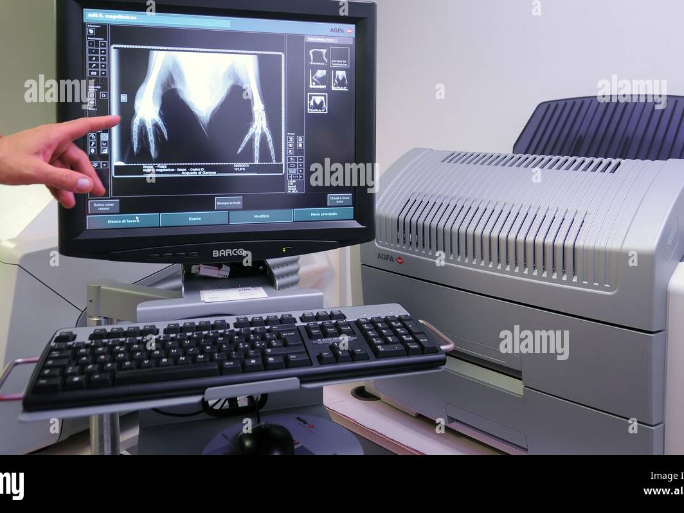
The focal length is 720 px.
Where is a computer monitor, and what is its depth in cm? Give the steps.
Position in the image: (218, 121)
Endpoints: (60, 89), (374, 153)
Size in pixels = sqrt((374 - 60)^2 + (153 - 89)^2) = 320 px
Physical size ≈ 43.9 cm
Distance from the camera = focal length * physical size / size in pixels = 720 * 43.9 / 320 = 98.8 cm
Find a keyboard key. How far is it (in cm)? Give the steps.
Position in the image: (168, 373)
Endpoints: (116, 378), (219, 369)
Size in pixels = sqrt((219 - 116)^2 + (378 - 369)^2) = 103 px
Physical size ≈ 11.6 cm
Distance from the camera = focal length * physical size / size in pixels = 720 * 11.6 / 103 = 81.1 cm
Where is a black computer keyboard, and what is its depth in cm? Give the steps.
Position in the image: (227, 354)
Endpoints: (33, 374), (434, 337)
Size in pixels = sqrt((434 - 33)^2 + (374 - 337)^2) = 403 px
Physical size ≈ 47.6 cm
Distance from the camera = focal length * physical size / size in pixels = 720 * 47.6 / 403 = 85.0 cm
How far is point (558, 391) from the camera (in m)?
0.937
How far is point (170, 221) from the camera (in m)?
0.986
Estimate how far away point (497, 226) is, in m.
0.994
